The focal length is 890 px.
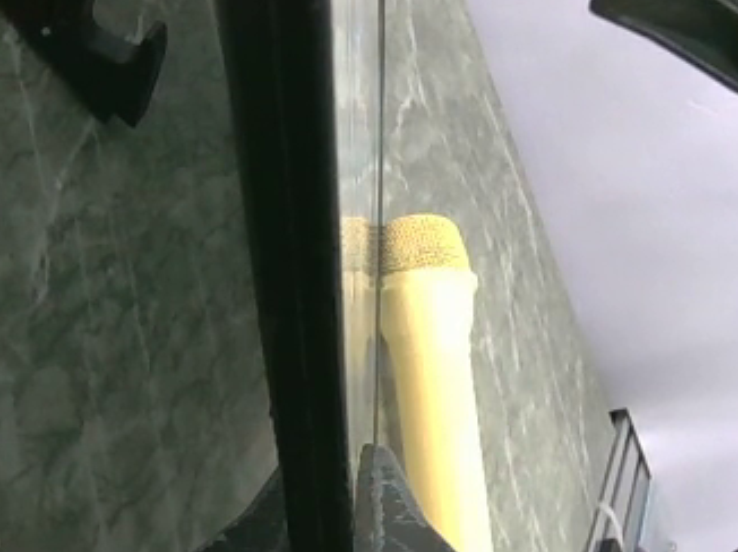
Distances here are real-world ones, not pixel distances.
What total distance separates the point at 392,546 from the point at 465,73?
59.4 cm

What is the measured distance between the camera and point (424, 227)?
1.299 ft

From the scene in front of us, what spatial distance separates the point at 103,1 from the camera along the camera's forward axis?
11.84 inches

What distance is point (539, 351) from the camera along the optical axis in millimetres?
629

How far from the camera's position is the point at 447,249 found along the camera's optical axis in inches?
15.53

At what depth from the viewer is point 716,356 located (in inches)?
30.31

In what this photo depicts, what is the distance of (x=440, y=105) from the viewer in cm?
58.4

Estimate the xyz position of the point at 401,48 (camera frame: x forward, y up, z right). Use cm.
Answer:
(54.6, 13.5, 2.0)

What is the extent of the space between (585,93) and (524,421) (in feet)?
1.023

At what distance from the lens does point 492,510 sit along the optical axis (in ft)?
1.546

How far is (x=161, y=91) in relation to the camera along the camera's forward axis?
12.42 inches

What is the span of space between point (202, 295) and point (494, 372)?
27.3 cm

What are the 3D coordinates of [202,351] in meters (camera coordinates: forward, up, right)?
(0.292, -0.025, -0.055)

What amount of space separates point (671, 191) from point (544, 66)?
0.147 metres

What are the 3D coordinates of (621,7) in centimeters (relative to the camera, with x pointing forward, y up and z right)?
(31.9, 9.4, 8.9)

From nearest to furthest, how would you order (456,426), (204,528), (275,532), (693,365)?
(275,532)
(204,528)
(456,426)
(693,365)

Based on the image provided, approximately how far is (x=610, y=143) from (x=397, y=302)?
424 mm

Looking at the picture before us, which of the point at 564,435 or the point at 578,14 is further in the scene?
the point at 578,14

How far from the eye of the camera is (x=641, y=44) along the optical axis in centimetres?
71.4

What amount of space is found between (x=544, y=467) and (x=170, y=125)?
1.181 feet

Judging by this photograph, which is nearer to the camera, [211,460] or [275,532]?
[275,532]

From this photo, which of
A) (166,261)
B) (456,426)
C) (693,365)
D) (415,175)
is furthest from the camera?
(693,365)

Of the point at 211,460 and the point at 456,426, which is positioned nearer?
the point at 211,460
